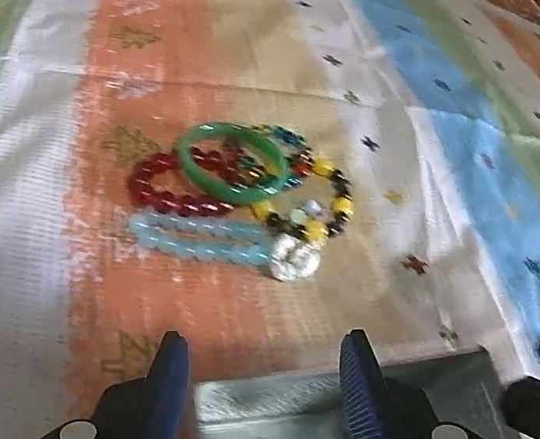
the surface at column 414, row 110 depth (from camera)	44.8 centimeters
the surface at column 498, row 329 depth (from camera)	30.9 centimeters
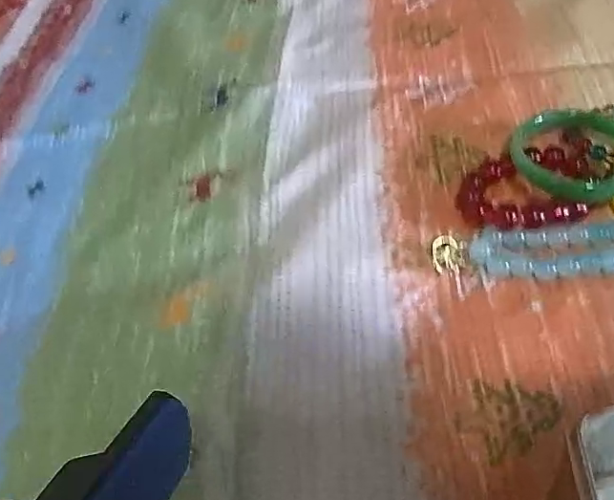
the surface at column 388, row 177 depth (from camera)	31.0 centimeters
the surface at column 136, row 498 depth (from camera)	9.1 centimeters
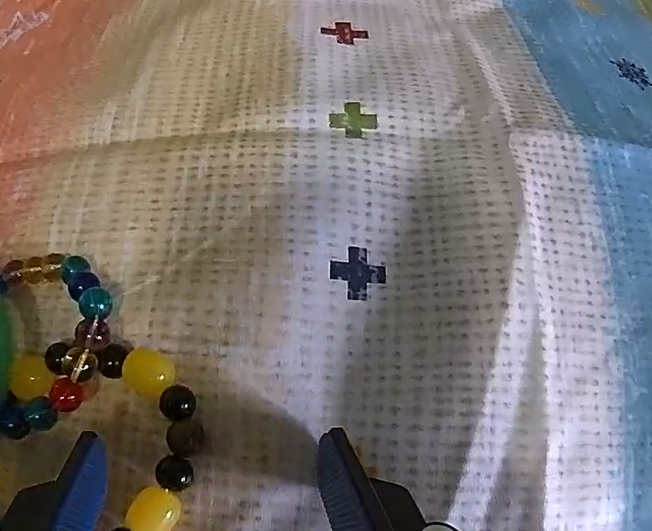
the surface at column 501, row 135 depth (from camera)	16.6 centimeters
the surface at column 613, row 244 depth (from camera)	14.4 centimeters
